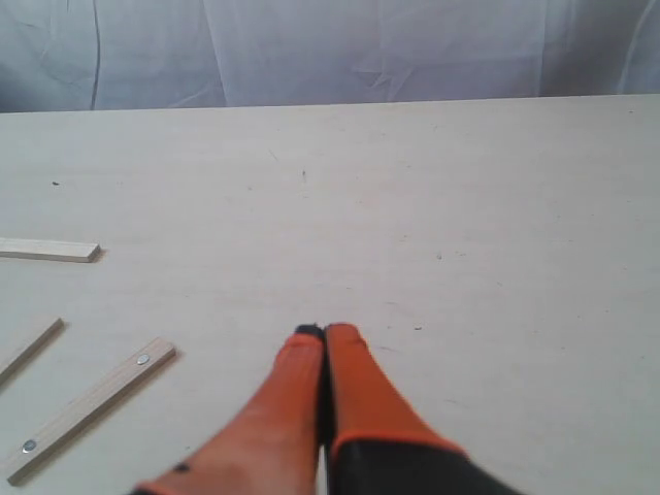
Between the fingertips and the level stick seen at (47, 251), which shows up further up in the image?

the level stick seen at (47, 251)

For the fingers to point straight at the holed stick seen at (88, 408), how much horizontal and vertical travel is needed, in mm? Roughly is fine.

left by 144mm / down by 141mm

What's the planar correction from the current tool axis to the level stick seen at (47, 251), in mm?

left by 235mm / down by 100mm

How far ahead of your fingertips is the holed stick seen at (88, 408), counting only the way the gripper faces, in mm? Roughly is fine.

about 155mm

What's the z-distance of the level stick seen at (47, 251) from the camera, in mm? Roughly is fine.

about 438mm

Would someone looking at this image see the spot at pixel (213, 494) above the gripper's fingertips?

no

